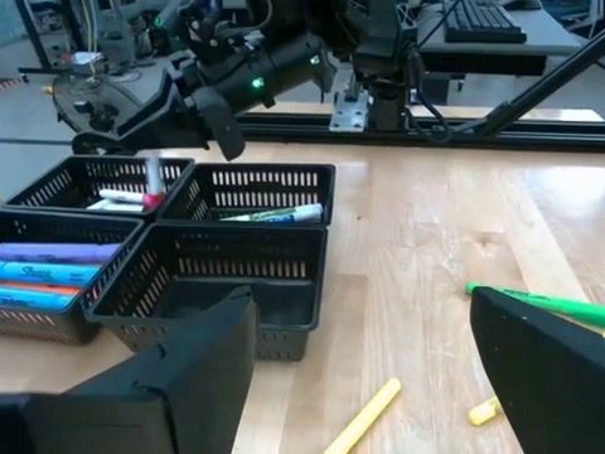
Q1. Distance of the blue marker at 28,269 from the lens? Measure in inches.
A1. 13.2 inches

Q2. Relative to my gripper, is the blue marker at 28,269 on the left or the right?
A2. left

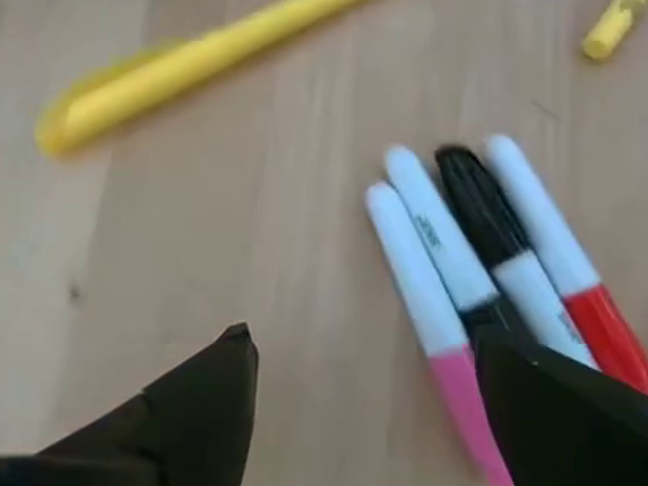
Q3. Distance of the pink marker at 439,332 from the lens? Measure in inches.
A3. 5.4 inches

Q4. Relative to my gripper, is the pink marker at 439,332 on the left or the right?
A4. right

